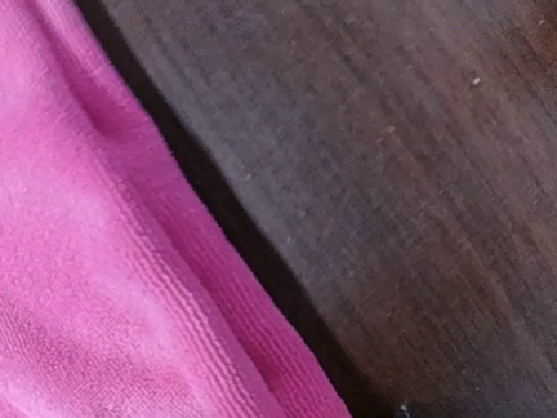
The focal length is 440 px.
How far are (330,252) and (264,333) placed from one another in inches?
0.88

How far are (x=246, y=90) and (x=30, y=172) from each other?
5.6cm

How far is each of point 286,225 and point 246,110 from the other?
0.027 meters

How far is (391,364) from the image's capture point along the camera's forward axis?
91 millimetres

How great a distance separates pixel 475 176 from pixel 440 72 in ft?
0.077

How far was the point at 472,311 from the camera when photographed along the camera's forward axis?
0.088 m

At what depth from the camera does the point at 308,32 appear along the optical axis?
0.302 ft

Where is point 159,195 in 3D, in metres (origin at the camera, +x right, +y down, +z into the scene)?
(-0.025, -0.003, 0.091)

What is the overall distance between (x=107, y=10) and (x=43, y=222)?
5.7cm

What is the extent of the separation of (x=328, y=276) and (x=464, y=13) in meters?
0.067

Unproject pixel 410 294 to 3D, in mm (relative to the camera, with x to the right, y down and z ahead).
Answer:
(28, 19, 90)

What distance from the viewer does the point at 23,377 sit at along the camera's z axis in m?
0.094

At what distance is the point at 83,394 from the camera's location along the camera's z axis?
0.093 m

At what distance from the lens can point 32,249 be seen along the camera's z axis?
9.5 cm

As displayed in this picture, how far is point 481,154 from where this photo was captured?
0.282 ft

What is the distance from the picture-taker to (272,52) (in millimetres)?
94

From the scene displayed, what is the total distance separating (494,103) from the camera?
85 millimetres

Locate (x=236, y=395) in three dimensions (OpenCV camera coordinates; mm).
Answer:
(-8, 36, 80)
